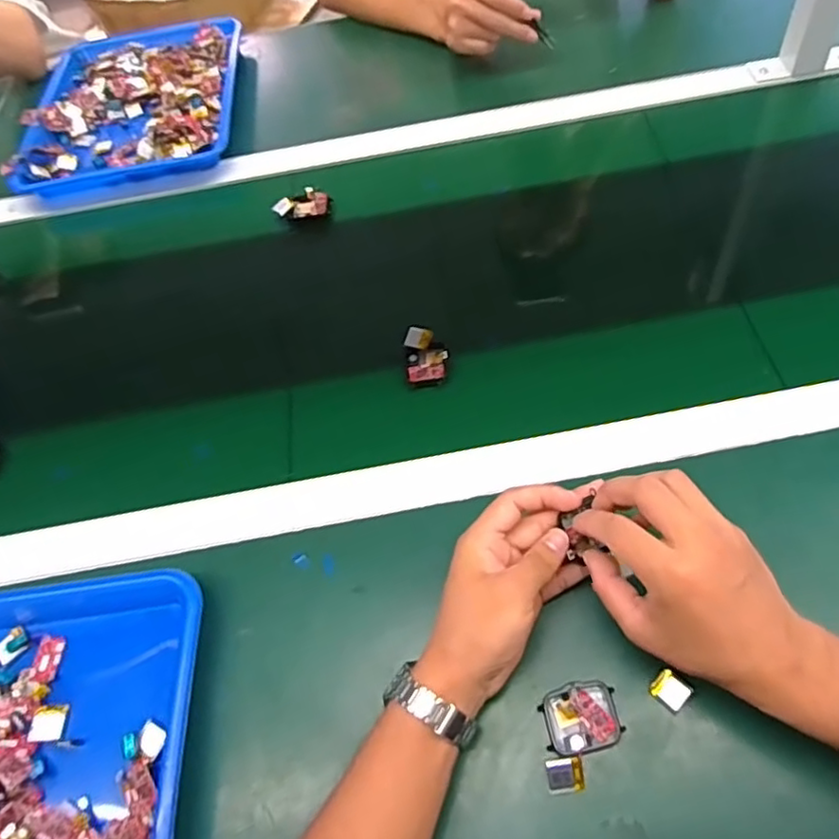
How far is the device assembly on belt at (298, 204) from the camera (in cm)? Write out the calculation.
Endpoints: (271, 206), (332, 201)
Actual size ≈ 6.6 cm
Apparent size = √((332 - 271)² + (206 - 201)²) = 61 px
Focal length ≈ 630 px
Depth = focal length · actual size / apparent size = 630 · 6.6 / 61 = 68.2 cm
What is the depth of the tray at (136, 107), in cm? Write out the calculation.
Endpoints: (3, 165), (232, 123)
Actual size ≈ 29.7 cm
Apparent size = √((232 - 3)² + (165 - 123)²) = 233 px
Depth = focal length · actual size / apparent size = 630 · 29.7 / 233 = 80.3 cm
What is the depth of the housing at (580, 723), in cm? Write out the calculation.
Endpoints: (546, 727), (615, 707)
Actual size ≈ 4.6 cm
Apparent size = √((615 - 546)² + (727 - 707)²) = 72 px
Depth = focal length · actual size / apparent size = 630 · 4.6 / 72 = 40.2 cm
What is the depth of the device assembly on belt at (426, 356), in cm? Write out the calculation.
Endpoints: (418, 325), (418, 387)
Actual size ≈ 5.5 cm
Apparent size = 387 - 325 = 62 px
Depth = focal length · actual size / apparent size = 630 · 5.5 / 62 = 55.9 cm
